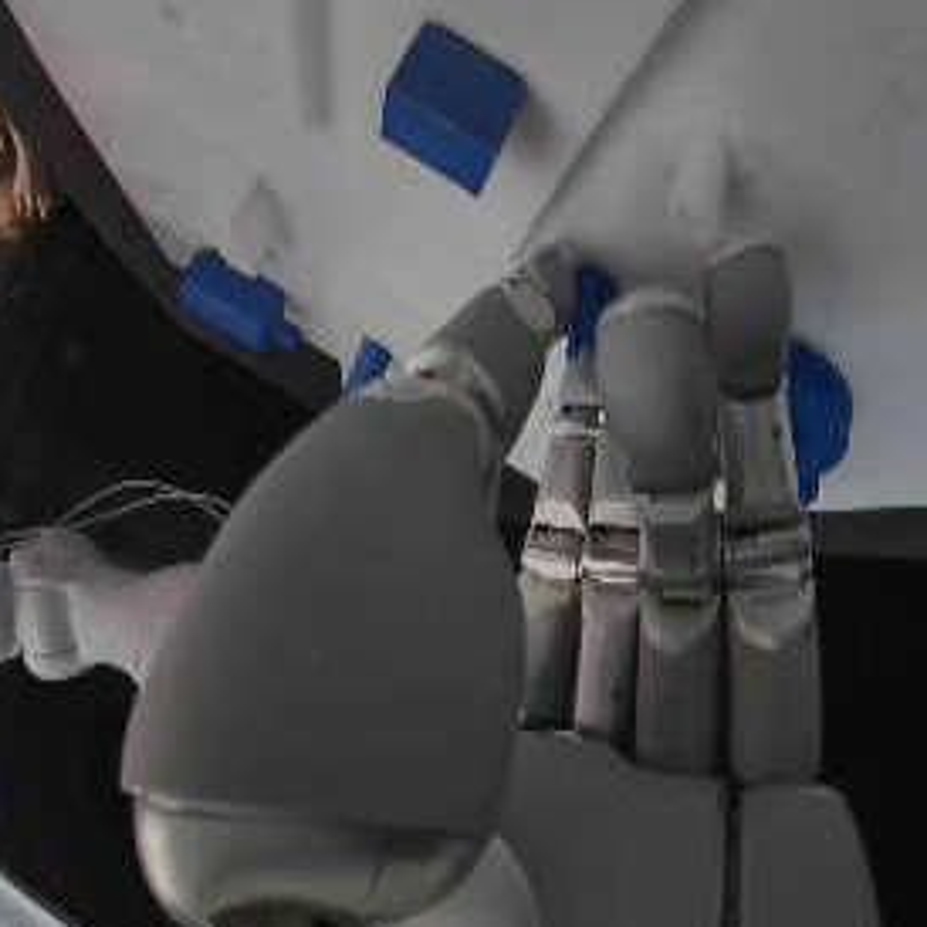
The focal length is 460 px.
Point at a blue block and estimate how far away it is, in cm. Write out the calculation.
Position in the image: (455, 106)
Edges: (420, 157), (482, 56)
Size in the image = √((482 - 420)² + (157 - 56)²) = 119 px
Actual size ≈ 1.9 cm
Distance = focal length × actual size / size in the image = 460 × 1.9 / 119 = 7.3 cm
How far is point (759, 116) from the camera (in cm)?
6.2
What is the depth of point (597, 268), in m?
0.12
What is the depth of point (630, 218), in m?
0.10
